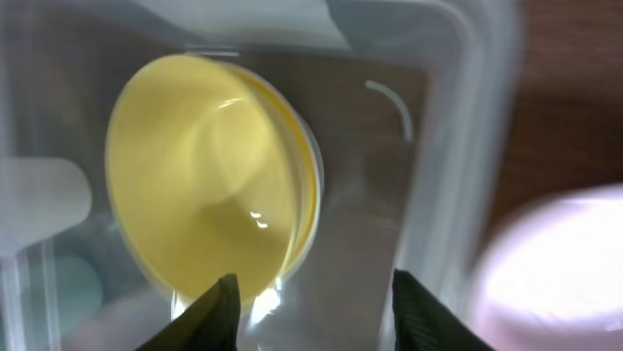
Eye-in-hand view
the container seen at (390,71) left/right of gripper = right
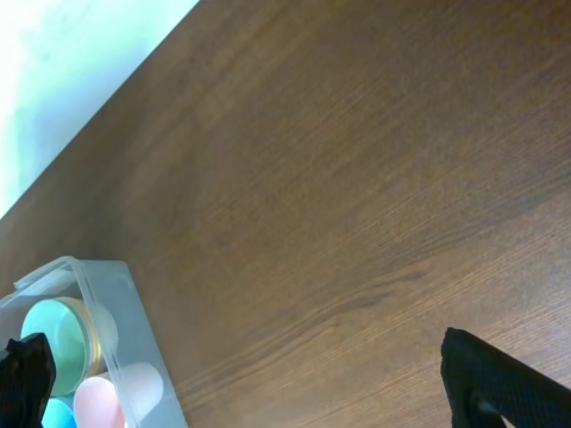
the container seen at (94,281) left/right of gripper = left
